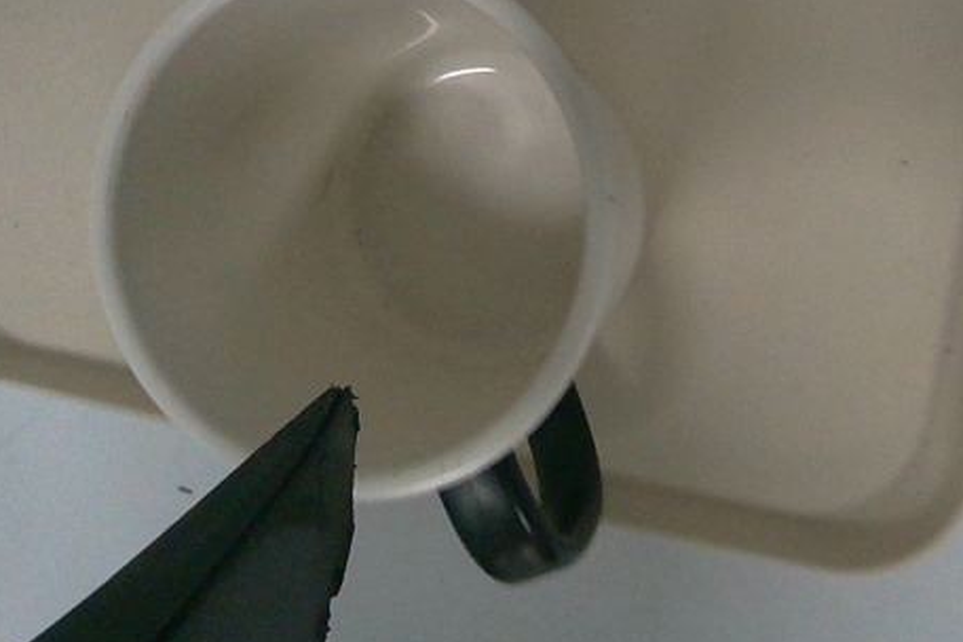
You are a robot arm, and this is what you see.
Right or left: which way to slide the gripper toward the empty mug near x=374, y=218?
My answer: left.
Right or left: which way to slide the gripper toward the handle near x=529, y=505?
My answer: left.
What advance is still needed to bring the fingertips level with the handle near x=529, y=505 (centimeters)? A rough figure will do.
About 3 centimeters, forward only.
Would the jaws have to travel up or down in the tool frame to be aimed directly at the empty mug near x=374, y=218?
It's down in the gripper's frame.
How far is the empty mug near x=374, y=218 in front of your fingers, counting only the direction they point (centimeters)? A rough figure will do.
Approx. 12 centimeters.
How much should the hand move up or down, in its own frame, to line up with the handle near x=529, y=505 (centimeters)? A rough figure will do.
Shift 6 centimeters down.
